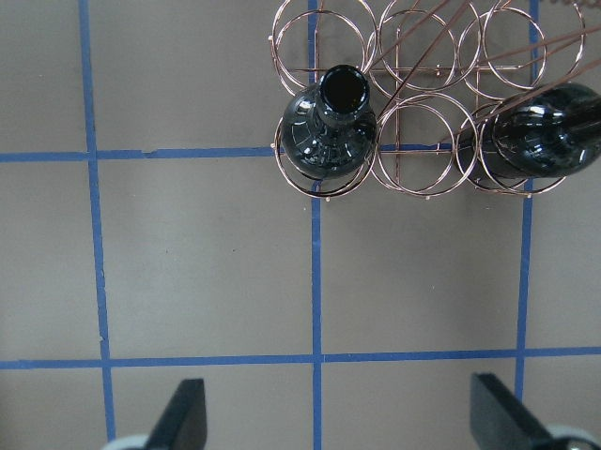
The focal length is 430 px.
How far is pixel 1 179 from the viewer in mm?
475

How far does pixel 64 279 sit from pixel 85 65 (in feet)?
0.78

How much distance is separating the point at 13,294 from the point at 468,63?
1.865 ft

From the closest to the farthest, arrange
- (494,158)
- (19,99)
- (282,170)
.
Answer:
(494,158)
(282,170)
(19,99)

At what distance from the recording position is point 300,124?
0.31m

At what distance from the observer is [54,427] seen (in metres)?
0.51

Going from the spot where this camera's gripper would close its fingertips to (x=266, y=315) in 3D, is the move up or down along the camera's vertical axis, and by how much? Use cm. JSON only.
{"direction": "down", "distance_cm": 4.7}

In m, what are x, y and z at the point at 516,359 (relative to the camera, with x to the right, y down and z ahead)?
(0.246, 0.162, 0.508)

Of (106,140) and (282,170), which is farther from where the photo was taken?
(106,140)

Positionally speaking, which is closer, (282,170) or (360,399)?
(282,170)

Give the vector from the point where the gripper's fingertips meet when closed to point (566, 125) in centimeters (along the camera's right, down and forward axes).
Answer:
(16.7, -12.6, 13.5)

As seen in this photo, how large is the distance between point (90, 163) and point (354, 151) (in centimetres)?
31.9

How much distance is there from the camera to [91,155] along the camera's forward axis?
1.552ft

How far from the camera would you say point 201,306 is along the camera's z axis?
1.625ft

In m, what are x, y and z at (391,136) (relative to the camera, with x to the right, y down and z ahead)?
(0.093, -0.094, 0.475)

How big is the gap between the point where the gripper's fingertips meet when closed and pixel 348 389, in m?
0.38

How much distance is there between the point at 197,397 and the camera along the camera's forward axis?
0.13m

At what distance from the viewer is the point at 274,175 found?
0.48 m

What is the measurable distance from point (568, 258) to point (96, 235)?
535 mm

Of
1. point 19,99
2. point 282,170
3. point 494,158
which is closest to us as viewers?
point 494,158

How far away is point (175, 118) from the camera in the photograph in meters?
0.47

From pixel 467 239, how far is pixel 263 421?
319 millimetres

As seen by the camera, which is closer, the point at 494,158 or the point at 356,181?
the point at 494,158

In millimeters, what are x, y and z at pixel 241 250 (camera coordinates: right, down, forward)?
(-72, 32, 489)

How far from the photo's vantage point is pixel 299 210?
0.48 meters

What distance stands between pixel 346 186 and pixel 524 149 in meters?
0.18

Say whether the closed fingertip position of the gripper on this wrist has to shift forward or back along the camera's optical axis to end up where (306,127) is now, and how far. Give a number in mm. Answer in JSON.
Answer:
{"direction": "forward", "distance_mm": 141}
